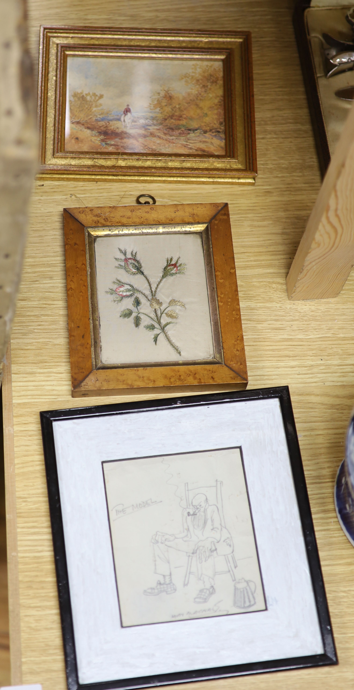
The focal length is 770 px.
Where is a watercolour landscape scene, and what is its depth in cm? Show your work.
Location: (145, 105)
Opposite edges: (66, 103), (223, 110)
Size in pixels = √((223 - 66)² + (110 - 103)²) = 157 px
Real size ≈ 18.0 cm
Distance from the camera = focal length × real size / size in pixels = 770 × 18.0 / 157 = 88.3 cm
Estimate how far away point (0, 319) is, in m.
0.645
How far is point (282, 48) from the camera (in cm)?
93.5
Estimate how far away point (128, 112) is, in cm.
87.1
